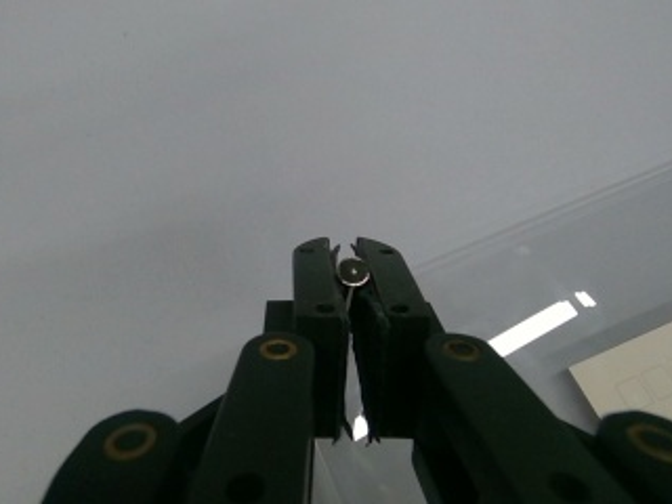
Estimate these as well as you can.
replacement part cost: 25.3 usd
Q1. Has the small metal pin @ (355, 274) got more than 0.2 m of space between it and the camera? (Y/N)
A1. N

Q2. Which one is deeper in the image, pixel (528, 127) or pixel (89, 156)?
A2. pixel (528, 127)

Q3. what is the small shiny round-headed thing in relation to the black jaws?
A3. held between their tips

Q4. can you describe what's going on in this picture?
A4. a black gripper reaches in from the bottom and holds a small metal piece with a round head between its fingertips. behind it is a plain pale grey surface, with a clear shiny sheet or panel on the right reflecting bright light. a beige flat item is partly visible at the right edge.

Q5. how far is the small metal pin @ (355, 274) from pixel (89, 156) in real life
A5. 0.12 m

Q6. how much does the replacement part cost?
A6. the replacement part costs 25.3 usd.

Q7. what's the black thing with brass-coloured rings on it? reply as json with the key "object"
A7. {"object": "robot gripper"}

